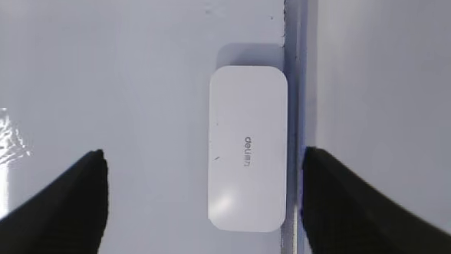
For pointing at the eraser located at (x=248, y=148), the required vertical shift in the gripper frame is down.
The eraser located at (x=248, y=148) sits 19 cm from the gripper's fingertips.
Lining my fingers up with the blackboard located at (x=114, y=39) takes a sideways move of 7 cm to the left.
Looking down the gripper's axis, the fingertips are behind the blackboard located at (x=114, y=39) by 22 cm.
